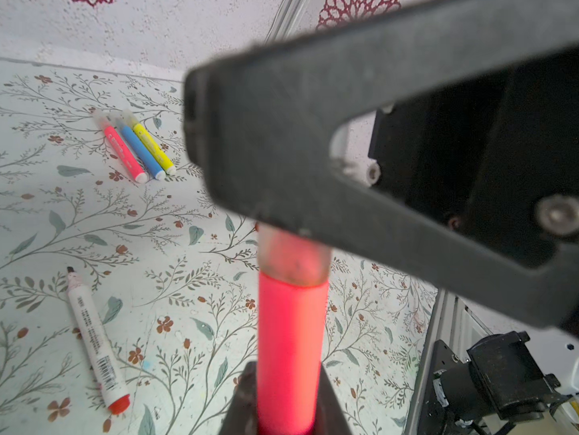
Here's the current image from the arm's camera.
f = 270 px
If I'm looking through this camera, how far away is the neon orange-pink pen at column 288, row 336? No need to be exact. 61mm.
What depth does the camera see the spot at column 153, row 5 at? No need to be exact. 504mm.
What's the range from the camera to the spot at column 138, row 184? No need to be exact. 367mm.
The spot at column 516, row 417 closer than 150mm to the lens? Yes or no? No.
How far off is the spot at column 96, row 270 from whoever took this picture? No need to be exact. 272mm.
